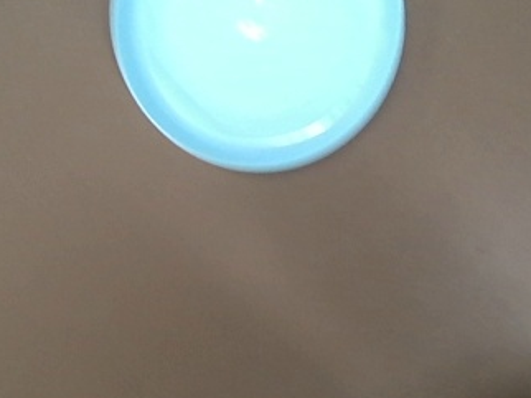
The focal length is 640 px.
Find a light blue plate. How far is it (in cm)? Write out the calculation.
Location: (258, 14)
Edge pixels: (111, 15), (403, 15)
Apparent span = 403 − 111 = 292 px
Actual span ≈ 18.7 cm
Distance from the camera = focal length × actual span / apparent span = 640 × 18.7 / 292 = 41.0 cm
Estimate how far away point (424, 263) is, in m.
0.464
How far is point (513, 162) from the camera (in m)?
0.441
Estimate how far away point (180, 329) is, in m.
0.487
